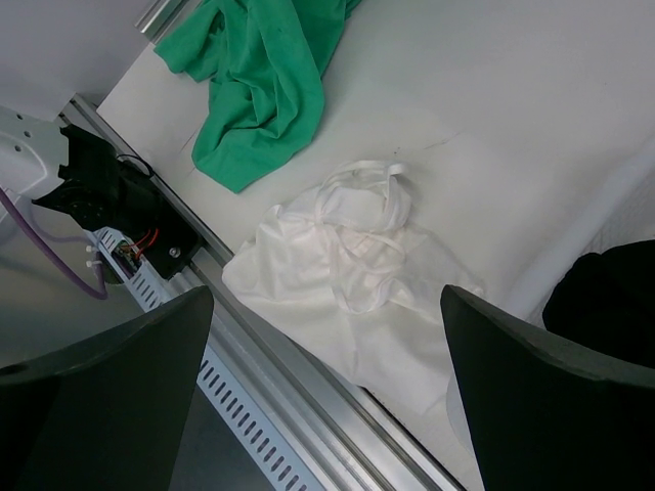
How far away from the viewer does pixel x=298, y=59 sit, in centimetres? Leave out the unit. 41.5
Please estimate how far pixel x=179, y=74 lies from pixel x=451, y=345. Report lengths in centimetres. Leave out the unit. 59.1
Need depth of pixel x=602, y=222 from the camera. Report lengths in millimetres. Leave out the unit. 252
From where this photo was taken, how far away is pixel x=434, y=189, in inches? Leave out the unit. 15.8
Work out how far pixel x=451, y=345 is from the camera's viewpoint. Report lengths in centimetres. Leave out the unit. 14.0
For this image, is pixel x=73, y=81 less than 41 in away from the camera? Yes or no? Yes.
